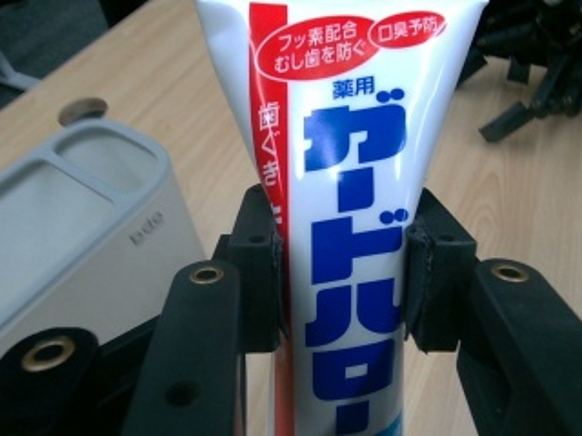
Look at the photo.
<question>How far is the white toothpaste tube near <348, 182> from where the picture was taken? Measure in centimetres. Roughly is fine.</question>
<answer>Approximately 8 centimetres.</answer>
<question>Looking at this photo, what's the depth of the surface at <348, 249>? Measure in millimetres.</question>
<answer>Close to 87 millimetres.</answer>
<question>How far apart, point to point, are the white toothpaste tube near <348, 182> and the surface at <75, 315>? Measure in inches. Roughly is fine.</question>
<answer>roughly 6 inches</answer>
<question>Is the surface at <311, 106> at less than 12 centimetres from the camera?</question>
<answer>yes</answer>
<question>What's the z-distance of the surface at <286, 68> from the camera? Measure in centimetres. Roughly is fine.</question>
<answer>Depth: 8 centimetres.</answer>
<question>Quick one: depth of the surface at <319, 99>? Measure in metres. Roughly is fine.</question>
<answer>Estimated at 0.08 metres.</answer>
